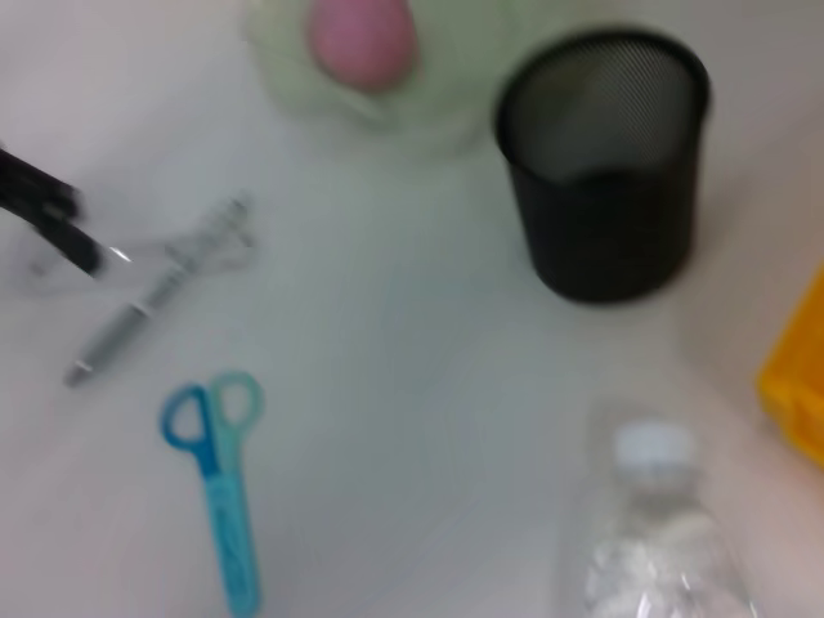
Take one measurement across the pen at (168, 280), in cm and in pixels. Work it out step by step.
Physical span ≈ 14.2 cm
Endpoints: (69, 385), (245, 199)
Apparent span = √((245 − 69)² + (385 − 199)²) = 256 px
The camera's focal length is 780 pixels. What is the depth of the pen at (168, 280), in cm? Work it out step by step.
Depth = focal length × physical span ÷ apparent span = 780 × 14.2 ÷ 256 = 43.3 cm
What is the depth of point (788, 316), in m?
0.344
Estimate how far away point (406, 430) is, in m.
0.366
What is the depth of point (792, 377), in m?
0.273
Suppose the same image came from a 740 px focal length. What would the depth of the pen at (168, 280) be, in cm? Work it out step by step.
Depth = focal length × physical span ÷ apparent span = 740 × 14.2 ÷ 256 = 41.0 cm
